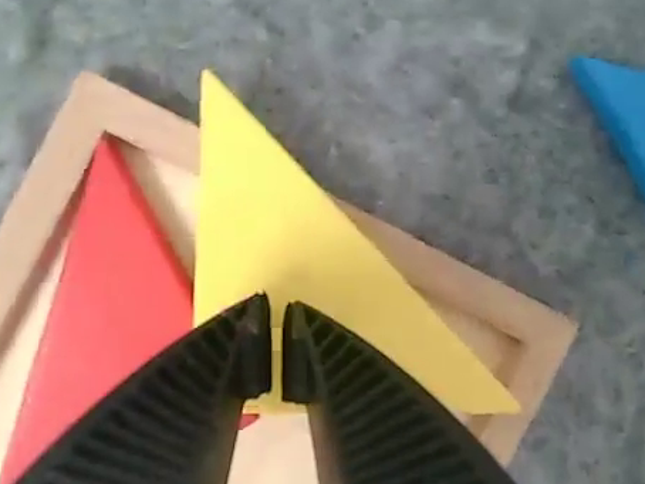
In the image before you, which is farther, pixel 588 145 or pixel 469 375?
pixel 588 145

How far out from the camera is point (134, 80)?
142 mm

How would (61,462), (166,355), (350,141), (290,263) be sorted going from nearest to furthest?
(61,462), (166,355), (290,263), (350,141)

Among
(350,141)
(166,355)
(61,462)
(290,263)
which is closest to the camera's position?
(61,462)

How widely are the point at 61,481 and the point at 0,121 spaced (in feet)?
0.297

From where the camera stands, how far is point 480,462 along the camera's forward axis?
0.284 ft

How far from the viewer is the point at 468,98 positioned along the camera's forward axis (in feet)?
0.484

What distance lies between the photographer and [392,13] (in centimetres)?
14.5

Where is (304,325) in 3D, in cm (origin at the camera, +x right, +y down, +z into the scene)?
(-0.3, 1.5, 11.5)

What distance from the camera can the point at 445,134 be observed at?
5.81 inches

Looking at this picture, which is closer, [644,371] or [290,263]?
[290,263]

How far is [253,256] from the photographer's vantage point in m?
0.125

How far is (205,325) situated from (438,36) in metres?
0.085

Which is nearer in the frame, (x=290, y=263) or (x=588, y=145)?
(x=290, y=263)

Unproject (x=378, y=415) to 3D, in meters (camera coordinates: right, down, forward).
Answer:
(0.008, 0.025, 0.095)

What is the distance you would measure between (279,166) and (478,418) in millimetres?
74

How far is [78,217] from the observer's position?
0.136 meters

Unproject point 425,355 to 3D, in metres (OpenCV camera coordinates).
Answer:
(0.021, 0.023, 0.129)

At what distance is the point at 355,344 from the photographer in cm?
10.9

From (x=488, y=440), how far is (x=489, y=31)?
9.3 cm

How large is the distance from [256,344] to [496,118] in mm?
79

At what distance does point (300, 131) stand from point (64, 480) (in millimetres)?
88

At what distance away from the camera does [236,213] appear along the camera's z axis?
0.124 m
